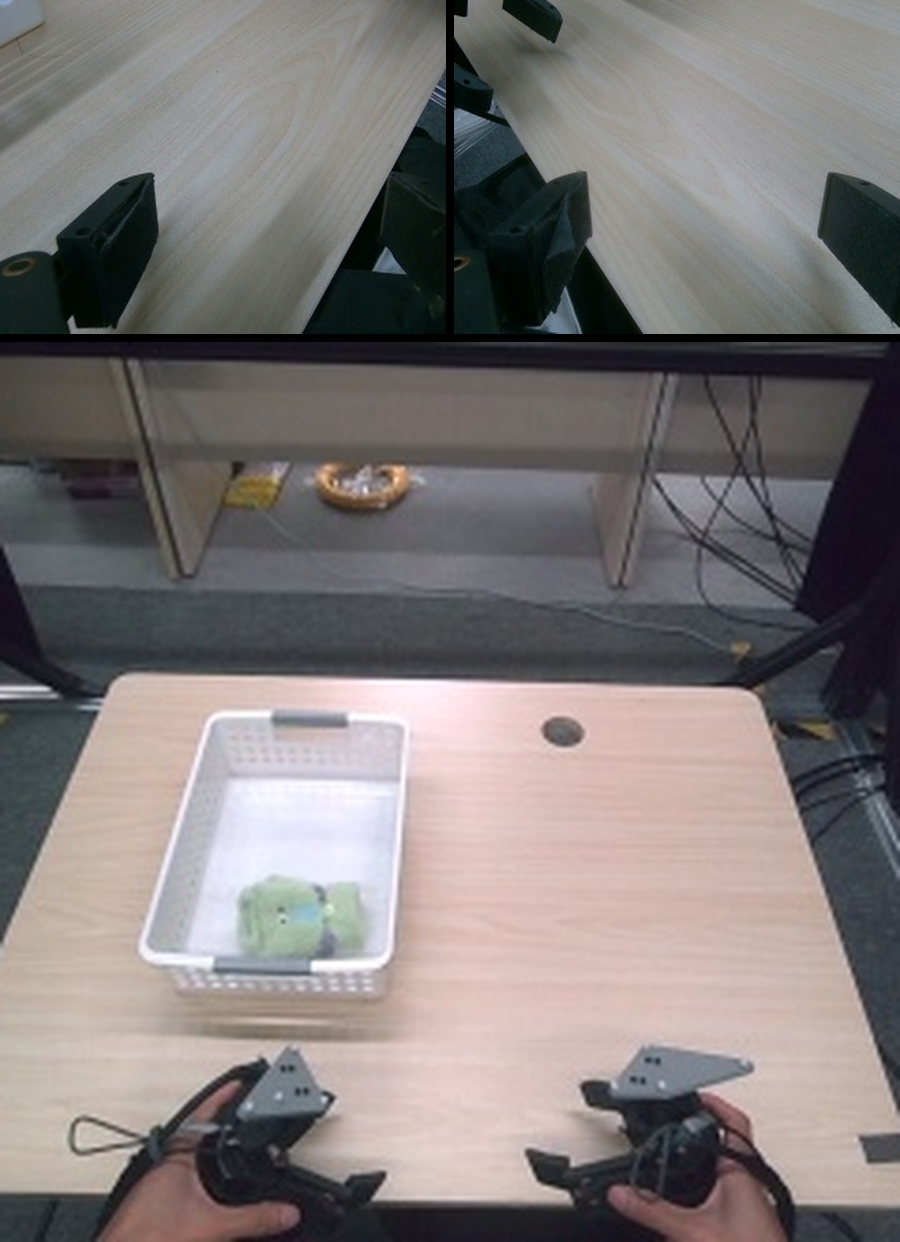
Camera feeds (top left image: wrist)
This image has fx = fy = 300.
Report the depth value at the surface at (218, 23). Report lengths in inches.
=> 6.5 in
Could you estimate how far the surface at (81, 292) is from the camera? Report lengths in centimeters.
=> 6.4 cm
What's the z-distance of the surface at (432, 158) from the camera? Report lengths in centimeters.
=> 24.6 cm
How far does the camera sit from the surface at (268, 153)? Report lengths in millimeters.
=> 133 mm
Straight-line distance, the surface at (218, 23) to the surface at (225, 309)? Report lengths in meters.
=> 0.141 m
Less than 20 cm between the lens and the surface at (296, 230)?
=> yes
